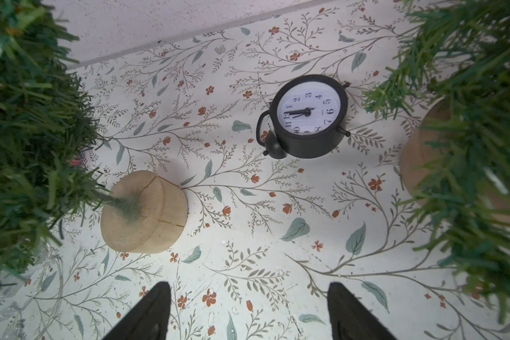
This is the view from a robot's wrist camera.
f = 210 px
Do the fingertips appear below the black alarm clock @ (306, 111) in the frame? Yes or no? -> yes
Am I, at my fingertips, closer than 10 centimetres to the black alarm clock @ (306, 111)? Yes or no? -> no
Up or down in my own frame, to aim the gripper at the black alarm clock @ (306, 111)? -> up
